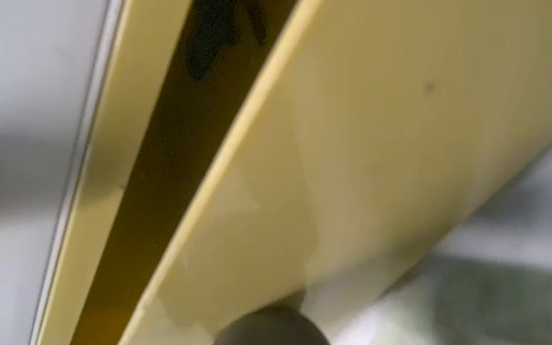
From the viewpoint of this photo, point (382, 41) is 1.9 in away.
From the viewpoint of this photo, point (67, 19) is 2.6 in away.
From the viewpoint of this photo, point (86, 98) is 3.1 in away.
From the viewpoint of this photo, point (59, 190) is 3.7 in away.
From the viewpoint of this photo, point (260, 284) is 3.4 in away.
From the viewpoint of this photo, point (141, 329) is 3.4 in away.
